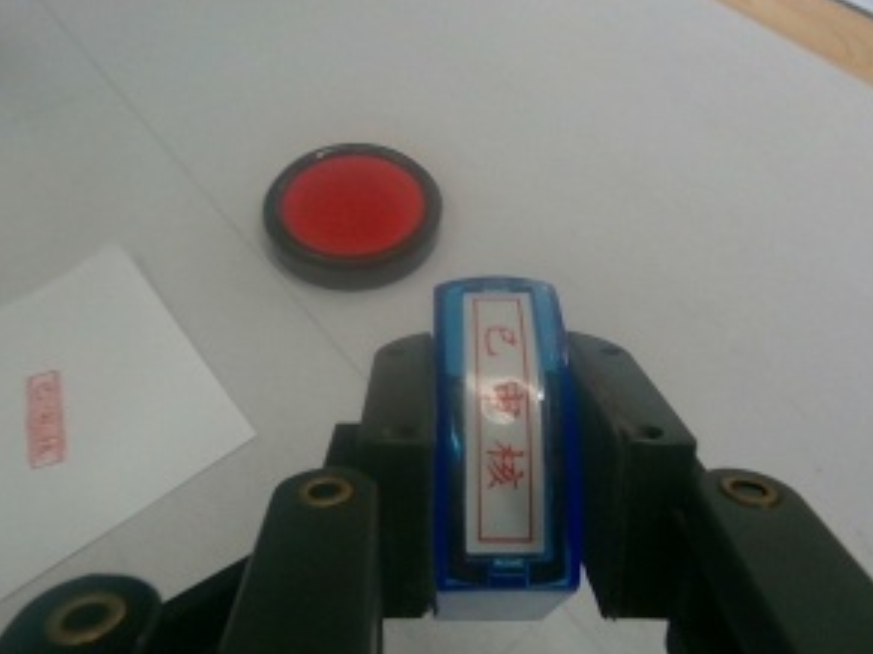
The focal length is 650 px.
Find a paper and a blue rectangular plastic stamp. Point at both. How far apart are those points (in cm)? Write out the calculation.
Paper: at (1, 434), depth ≈ 20.9 cm
Blue rectangular plastic stamp: at (506, 476), depth ≈ 8.8 cm
Gap across the image ≈ 15.1 cm
Depth gap = 20.9 − 8.8 = 12.1 cm
Distance = √(gap across the image² + depth gap²) = √(15.1² + 12.1²) = 19.3 cm
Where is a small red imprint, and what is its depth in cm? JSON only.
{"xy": [46, 410], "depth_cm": 21.3}
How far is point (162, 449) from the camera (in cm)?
20.7
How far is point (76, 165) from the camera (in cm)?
27.9
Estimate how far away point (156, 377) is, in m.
0.222
